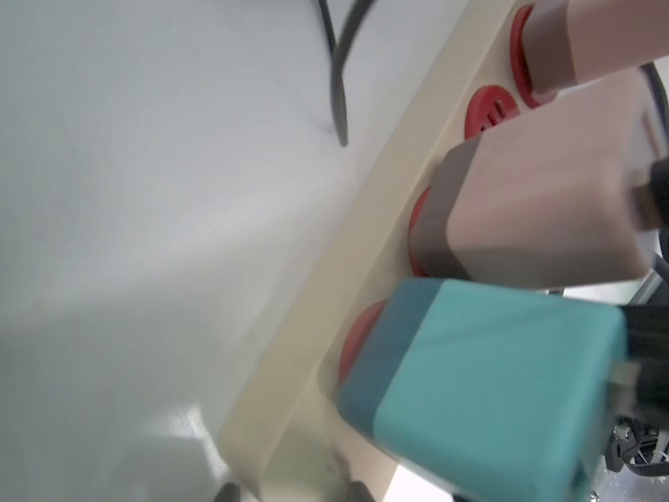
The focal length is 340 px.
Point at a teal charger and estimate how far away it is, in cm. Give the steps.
Position in the image: (473, 389)
Opposite edges: (447, 487), (514, 289)
Size in the image = √((514 − 447)² + (487 − 289)²) = 209 px
Physical size ≈ 4.1 cm
Distance from the camera = focal length × physical size ÷ size in the image = 340 × 4.1 ÷ 209 = 6.7 cm
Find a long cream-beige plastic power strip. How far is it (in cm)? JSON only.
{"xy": [293, 452], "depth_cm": 9.1}
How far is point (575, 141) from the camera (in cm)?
7.2
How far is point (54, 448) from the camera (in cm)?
8.6
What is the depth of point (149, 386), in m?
0.10
